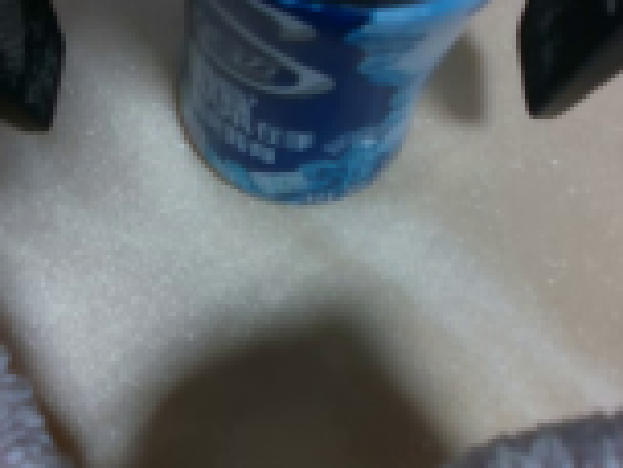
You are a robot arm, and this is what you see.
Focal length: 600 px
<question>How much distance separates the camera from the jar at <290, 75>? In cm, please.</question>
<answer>8.7</answer>
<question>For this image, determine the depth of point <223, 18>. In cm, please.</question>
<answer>8.1</answer>
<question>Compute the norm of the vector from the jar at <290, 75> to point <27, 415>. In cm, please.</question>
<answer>5.6</answer>
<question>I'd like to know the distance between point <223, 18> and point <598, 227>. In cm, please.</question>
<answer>9.4</answer>
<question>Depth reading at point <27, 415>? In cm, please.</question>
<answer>6.8</answer>
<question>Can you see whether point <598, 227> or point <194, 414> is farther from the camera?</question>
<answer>point <598, 227></answer>
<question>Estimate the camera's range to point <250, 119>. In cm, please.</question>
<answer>10.1</answer>
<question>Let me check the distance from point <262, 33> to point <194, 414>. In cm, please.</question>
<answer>6.7</answer>
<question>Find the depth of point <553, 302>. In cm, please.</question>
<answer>12.5</answer>
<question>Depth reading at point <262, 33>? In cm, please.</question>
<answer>8.2</answer>
